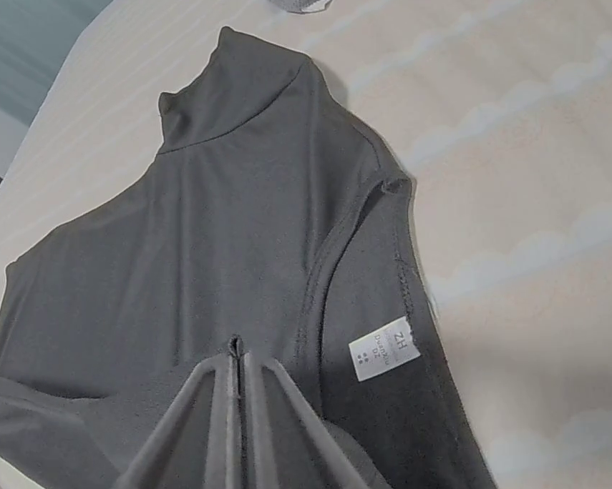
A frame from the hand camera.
What's nearer the camera in this picture, pixel [311, 87] or pixel [454, 368]?
Answer: pixel [454, 368]
Any idea how far pixel [398, 86] is from pixel [311, 87], in millimeters? Digits only.
Answer: 60
How far does pixel [430, 438] lie from the point of view of this shot, in millimeters? Digits only.
Answer: 152
Next: pixel [398, 86] or pixel [110, 228], which is closer to the camera?
Answer: pixel [398, 86]
From this vantage point, how far off is pixel [451, 41], in millimeters? Digits only.
Answer: 216
How far back from the lens is pixel [348, 205], in millimeters? Digits only.
Answer: 215
How far apart, point to point, are pixel [454, 368] and pixel [451, 41], in millimeters? Digits only.
Answer: 192
